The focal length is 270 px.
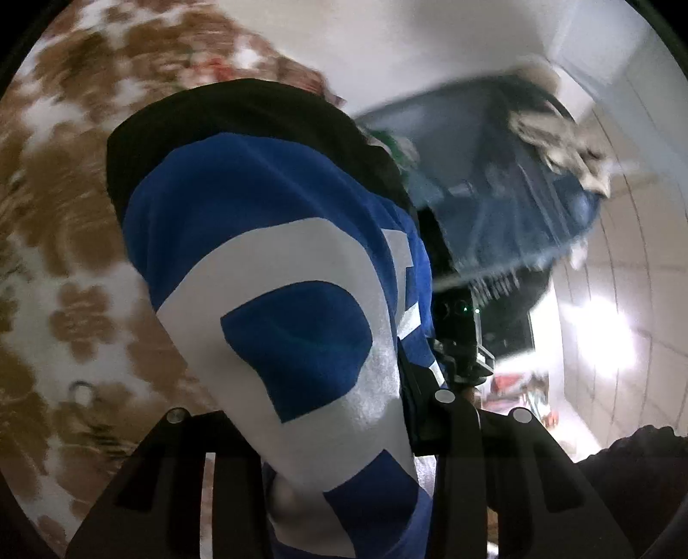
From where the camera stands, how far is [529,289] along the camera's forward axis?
0.996 m

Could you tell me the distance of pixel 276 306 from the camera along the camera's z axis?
0.063 metres

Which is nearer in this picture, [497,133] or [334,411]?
[334,411]

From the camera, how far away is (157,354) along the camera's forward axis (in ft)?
0.749

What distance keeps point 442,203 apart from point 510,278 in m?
0.460

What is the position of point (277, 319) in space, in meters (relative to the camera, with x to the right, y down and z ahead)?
(-0.018, 0.009, 0.063)

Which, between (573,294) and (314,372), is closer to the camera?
(314,372)

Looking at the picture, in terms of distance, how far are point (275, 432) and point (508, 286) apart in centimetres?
121.9

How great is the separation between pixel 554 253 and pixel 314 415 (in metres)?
1.189

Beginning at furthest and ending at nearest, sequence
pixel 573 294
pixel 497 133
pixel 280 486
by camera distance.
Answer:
pixel 573 294, pixel 497 133, pixel 280 486

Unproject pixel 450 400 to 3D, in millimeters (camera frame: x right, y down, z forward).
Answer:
(36, 41, 81)

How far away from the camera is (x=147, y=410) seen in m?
0.192

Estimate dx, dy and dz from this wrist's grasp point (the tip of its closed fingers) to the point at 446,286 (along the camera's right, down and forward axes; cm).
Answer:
(41.0, -2.0, 92.4)

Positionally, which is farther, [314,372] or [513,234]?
[513,234]

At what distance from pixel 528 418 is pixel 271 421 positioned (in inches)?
3.29

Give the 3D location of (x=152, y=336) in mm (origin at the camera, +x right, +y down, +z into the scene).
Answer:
(-218, 59, 231)

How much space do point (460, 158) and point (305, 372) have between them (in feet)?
3.998

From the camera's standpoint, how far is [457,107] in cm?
96.5

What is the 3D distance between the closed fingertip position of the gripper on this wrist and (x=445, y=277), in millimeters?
1017

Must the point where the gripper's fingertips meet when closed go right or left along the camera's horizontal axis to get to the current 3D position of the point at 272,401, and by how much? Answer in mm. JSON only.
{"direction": "left", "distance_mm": 20}

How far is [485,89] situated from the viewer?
88.3cm

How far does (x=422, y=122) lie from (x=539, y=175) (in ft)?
1.966

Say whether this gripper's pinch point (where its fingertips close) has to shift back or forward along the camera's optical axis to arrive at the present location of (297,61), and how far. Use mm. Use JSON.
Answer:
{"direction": "forward", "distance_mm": 508}

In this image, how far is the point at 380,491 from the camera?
0.062m

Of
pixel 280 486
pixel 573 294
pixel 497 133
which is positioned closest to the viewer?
pixel 280 486

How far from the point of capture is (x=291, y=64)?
62.7 cm

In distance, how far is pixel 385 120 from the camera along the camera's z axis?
1.101 metres
